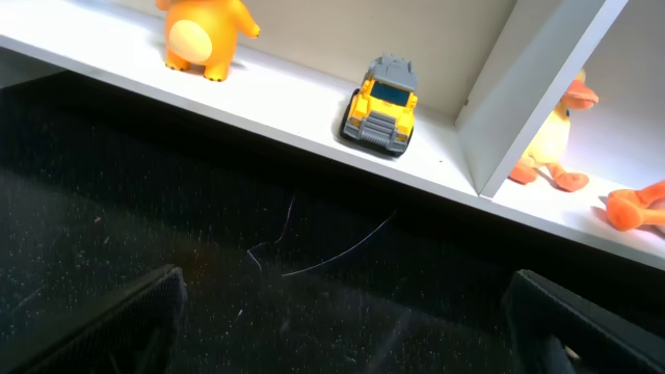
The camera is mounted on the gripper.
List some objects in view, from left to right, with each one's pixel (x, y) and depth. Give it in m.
1. orange toy figure: [203, 32]; 0.311 m
2. yellow toy truck: [380, 112]; 0.283 m
3. yellow plush duck: [550, 142]; 0.349 m
4. orange toy figure: [627, 209]; 0.324 m

